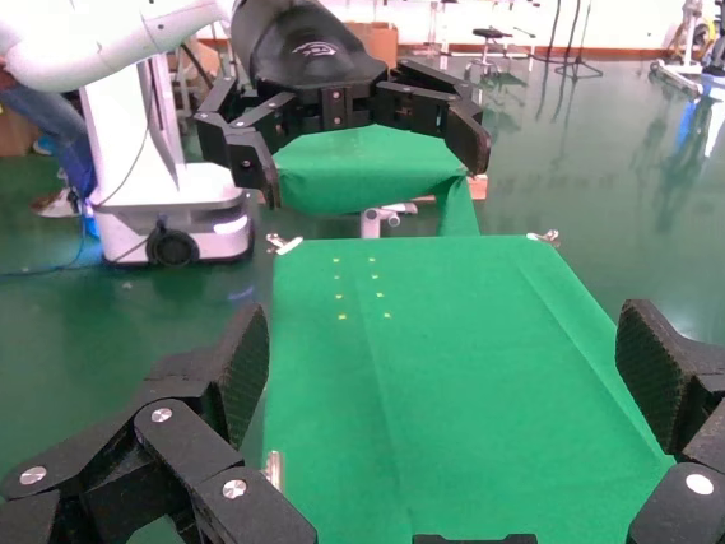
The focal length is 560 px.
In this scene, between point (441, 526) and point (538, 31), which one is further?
point (538, 31)

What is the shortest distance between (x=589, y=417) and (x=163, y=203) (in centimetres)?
158.2

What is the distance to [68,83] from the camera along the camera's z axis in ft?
1.85

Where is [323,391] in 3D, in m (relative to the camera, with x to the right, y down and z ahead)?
(-0.053, 0.165, 0.767)

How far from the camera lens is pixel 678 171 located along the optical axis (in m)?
2.66

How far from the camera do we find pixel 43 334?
5.490 feet

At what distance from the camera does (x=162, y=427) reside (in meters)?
0.10

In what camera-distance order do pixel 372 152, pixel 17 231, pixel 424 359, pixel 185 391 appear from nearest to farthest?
pixel 185 391, pixel 424 359, pixel 372 152, pixel 17 231

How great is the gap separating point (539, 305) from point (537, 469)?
1.107 feet

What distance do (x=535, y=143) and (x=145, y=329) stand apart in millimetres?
2276

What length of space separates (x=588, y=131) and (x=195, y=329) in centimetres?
254.6

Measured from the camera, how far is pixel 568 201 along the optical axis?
95.61 inches

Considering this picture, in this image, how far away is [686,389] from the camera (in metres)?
0.11

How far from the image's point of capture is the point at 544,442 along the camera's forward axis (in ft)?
2.20

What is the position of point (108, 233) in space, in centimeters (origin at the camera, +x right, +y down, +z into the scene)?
(-82.8, -12.4, 189.9)

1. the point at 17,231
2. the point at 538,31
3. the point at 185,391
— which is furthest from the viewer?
the point at 538,31

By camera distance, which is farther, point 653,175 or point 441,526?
point 653,175

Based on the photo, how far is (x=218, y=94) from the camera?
29.0cm

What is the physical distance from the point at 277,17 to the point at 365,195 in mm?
1151

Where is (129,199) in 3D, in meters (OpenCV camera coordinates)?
(-0.755, -0.236, 1.882)

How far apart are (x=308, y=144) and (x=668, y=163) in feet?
6.83

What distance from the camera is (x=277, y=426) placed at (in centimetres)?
71.8

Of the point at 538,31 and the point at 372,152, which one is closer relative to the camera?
the point at 372,152
